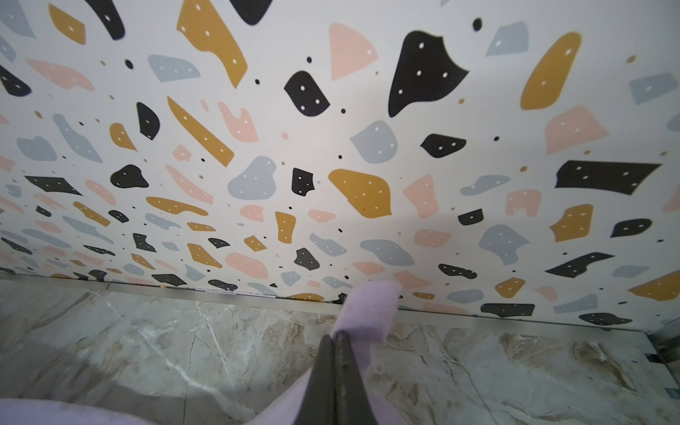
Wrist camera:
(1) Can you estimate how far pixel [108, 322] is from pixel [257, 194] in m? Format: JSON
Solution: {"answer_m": 0.352}
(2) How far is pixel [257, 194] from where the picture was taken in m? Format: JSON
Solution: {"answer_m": 0.222}
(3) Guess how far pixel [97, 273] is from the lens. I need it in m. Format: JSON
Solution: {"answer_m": 0.419}
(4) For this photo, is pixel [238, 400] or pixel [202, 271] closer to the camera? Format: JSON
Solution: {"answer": "pixel [238, 400]"}
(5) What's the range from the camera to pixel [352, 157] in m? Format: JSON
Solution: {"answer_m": 0.177}
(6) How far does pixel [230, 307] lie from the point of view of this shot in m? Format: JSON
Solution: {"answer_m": 0.349}
